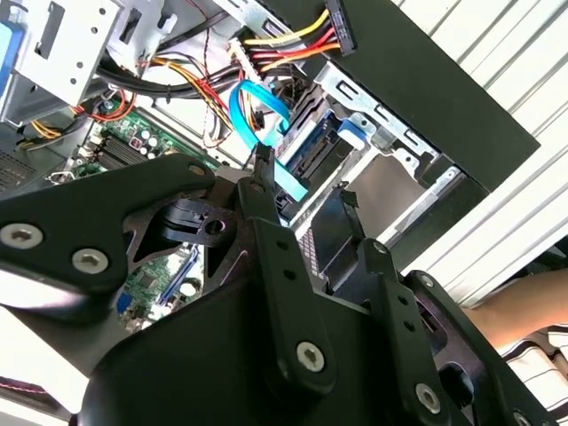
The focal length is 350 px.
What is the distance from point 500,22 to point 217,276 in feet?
1.16

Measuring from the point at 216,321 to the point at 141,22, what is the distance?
0.27 meters

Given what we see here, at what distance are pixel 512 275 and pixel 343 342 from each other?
0.49 metres

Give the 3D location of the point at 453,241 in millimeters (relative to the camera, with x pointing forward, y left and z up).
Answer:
(427, -209, -38)

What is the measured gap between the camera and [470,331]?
0.10 m

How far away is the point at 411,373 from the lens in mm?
72

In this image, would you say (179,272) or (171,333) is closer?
(171,333)

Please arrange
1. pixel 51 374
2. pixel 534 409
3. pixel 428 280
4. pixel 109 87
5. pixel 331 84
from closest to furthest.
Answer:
pixel 51 374 < pixel 534 409 < pixel 428 280 < pixel 331 84 < pixel 109 87

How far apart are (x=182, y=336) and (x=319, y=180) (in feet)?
0.56

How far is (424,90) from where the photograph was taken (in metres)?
0.18

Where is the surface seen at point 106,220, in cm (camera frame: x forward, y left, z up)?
(7.4, 3.7, -0.2)

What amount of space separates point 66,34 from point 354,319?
0.639 feet

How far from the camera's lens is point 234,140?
36.1 cm

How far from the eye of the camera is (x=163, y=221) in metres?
0.10

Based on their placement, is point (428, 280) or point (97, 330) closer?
point (97, 330)

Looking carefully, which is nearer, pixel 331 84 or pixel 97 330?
pixel 97 330

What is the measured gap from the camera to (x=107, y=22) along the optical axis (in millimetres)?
174

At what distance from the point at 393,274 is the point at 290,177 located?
8.5 centimetres

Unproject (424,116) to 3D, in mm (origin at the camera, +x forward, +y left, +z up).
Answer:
(183, -74, 49)

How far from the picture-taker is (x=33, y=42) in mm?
178

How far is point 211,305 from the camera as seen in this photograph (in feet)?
0.23

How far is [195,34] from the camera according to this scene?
1.038 ft

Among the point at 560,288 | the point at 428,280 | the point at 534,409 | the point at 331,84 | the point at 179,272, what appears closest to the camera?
the point at 534,409
